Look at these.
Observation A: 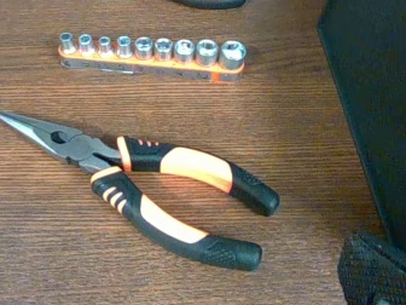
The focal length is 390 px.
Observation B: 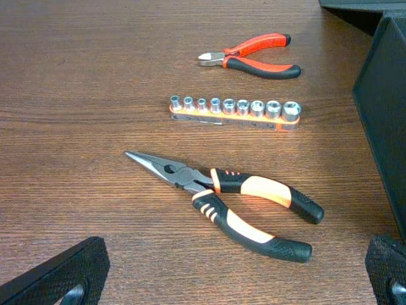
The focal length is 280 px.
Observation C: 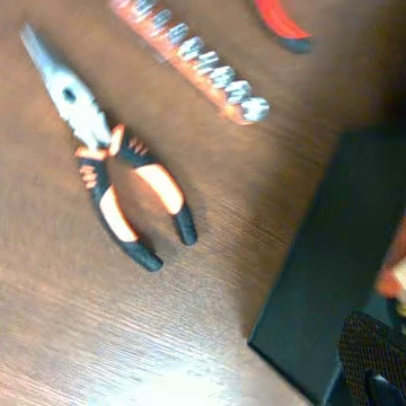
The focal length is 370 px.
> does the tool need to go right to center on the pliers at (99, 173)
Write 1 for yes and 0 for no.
0
